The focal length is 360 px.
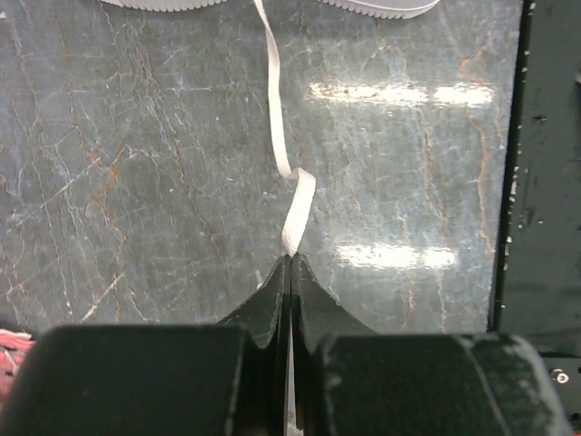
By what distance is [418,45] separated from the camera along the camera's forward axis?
0.845 ft

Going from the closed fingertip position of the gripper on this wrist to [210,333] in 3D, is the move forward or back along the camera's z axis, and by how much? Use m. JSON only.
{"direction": "back", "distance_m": 0.115}

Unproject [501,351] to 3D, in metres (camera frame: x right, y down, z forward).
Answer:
(0.019, 0.012, 0.033)

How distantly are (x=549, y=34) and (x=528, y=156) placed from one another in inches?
3.49

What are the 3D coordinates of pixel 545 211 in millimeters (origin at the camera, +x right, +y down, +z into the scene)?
(193, -6, 273)

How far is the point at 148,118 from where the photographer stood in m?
0.259

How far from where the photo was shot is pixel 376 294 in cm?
28.0

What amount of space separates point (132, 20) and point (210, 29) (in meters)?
0.055

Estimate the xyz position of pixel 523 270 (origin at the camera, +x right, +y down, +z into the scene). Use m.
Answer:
(0.180, 0.040, 0.278)

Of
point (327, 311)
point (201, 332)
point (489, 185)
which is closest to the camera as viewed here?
point (201, 332)

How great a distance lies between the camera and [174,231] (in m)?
0.270

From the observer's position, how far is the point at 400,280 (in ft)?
0.914

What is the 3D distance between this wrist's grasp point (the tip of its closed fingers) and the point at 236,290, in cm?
14.0

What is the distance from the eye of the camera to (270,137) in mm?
263

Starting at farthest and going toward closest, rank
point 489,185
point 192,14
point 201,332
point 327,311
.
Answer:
point 489,185 → point 192,14 → point 327,311 → point 201,332

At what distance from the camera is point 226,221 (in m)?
0.270

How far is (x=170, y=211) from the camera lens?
0.879 feet

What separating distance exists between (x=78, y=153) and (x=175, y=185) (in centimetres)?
7.5

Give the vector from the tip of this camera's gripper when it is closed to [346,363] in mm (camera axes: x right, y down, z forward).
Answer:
(6, -6, -117)

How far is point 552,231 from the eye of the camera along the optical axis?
27.5 cm

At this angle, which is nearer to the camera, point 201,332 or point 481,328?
point 201,332

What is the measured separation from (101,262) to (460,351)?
11.45 inches

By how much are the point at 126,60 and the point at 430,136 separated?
0.229m

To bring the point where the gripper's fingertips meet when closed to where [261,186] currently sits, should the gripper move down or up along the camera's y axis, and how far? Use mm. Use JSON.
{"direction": "up", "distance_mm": 43}

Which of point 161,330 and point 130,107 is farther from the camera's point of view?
point 130,107

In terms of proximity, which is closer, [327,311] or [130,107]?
[327,311]

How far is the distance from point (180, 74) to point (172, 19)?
0.038m
